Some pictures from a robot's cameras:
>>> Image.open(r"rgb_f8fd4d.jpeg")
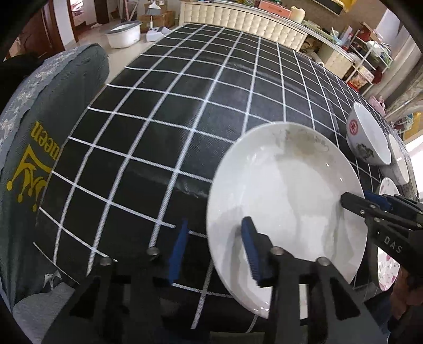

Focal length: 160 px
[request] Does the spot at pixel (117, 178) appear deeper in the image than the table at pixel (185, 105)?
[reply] no
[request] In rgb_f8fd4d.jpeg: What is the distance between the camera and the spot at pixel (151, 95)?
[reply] 16.2 cm
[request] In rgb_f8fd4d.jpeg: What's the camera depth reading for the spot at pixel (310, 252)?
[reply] 12.1 cm
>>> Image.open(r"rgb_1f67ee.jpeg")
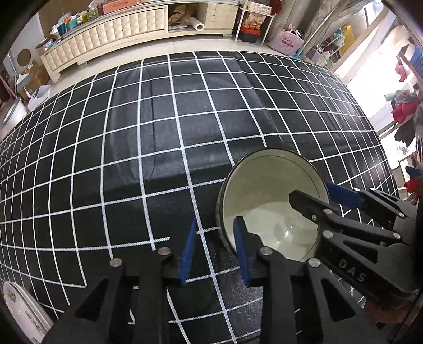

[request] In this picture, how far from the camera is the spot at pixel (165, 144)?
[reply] 17.1 cm
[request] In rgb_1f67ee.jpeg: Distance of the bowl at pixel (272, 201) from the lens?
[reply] 15.2 cm
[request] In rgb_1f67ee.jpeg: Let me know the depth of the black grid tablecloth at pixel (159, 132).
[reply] 17.5 cm
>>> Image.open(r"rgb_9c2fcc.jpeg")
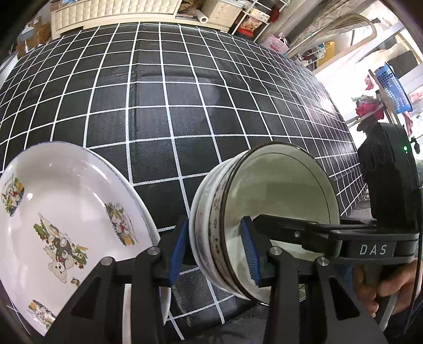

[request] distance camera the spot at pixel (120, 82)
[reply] 15.7 cm
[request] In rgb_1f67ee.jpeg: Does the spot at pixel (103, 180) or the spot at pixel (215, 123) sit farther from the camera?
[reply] the spot at pixel (215, 123)
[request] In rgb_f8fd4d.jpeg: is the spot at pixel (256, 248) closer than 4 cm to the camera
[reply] no
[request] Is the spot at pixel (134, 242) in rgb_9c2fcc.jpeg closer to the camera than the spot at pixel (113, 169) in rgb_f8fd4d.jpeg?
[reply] yes
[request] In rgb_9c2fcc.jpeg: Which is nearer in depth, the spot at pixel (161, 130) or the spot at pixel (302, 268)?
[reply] the spot at pixel (302, 268)
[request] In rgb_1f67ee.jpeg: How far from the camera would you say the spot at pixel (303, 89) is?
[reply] 25.0 cm
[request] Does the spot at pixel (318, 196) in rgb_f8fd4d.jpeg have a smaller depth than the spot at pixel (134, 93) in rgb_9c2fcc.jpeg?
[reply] yes
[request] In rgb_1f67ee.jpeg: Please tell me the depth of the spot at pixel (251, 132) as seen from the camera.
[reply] 19.2 cm
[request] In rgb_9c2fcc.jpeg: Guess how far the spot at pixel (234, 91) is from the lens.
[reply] 23.1 cm
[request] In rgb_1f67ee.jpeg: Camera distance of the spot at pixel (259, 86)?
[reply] 22.7 cm
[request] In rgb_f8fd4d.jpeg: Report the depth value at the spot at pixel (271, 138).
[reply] 13.7 cm
